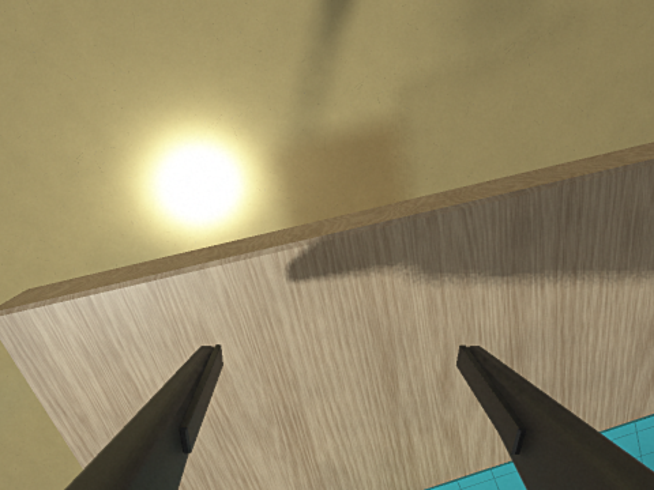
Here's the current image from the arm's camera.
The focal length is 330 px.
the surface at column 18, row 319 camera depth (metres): 0.140
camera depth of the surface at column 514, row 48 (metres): 0.731
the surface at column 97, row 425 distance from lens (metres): 0.162
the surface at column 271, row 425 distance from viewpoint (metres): 0.170
